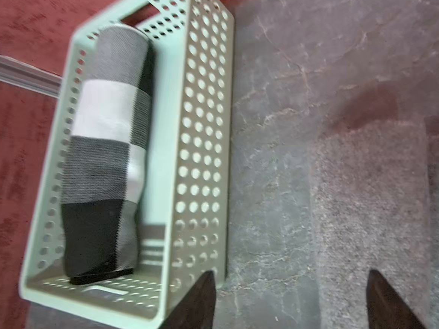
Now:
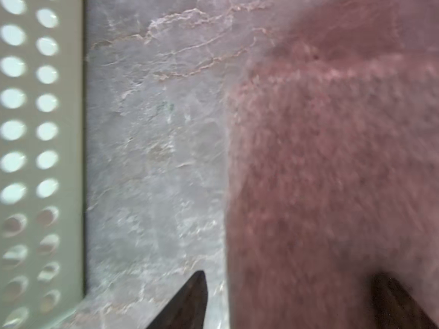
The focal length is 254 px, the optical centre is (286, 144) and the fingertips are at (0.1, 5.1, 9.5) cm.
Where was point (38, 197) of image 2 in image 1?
[212, 212]
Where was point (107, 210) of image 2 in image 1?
[240, 223]
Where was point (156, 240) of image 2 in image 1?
[268, 240]
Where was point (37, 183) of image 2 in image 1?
[212, 204]
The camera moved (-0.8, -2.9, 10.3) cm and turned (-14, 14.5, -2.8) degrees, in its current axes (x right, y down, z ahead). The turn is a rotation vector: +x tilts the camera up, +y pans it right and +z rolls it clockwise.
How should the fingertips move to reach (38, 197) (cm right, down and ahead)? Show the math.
Match in image 1: (212, 212)
Lens distortion: small
Without the rotation = (212, 212) rotated by (14, -14.5, 2.8) degrees = (137, 146)
Parallax in x = 137 − 38 = 99 px
Pixels from centre = 137 − 286 = -149 px
Depth = (focal length × move right − pixels from centre × move ahead) ÷ parallax = (254 × (-0.8) − (-149) × 10.3) ÷ 99 = (-203.2 − (-1534.7)) ÷ 99 = 1331.5 ÷ 99 = 13.4 cm
Right of the camera ≈ -13.1 cm
Down from the camera ≈ 2.6 cm
Offset = (right, down, depth) − fingertips = (-13.1, 2.6, 13.4) − (0.1, 5.1, 9.5) = (-13.2, -2.5, 3.9) cm
Between the fingers? no
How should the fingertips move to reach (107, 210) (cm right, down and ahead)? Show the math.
Match in image 1: (240, 223)
Lens distortion: small
Without the rotation = (240, 223) rotated by (14, -14.5, 2.8) degrees = (170, 158)
Parallax in x = 170 − 107 = 63 px
Pixels from centre = 170 − 286 = -116 px
Depth = (focal length × move right − pixels from centre × move ahead) ÷ parallax = (254 × (-0.8) − (-116) × 10.3) ÷ 63 = (-203.2 − (-1194.8)) ÷ 63 = 991.6 ÷ 63 = 15.7 cm
Right of the camera ≈ -11.1 cm
Down from the camera ≈ 3.8 cm
Offset = (right, down, depth) − fingertips = (-11.1, 3.8, 15.7) − (0.1, 5.1, 9.5) = (-11.2, -1.3, 6.2) cm
Between the fingers? no
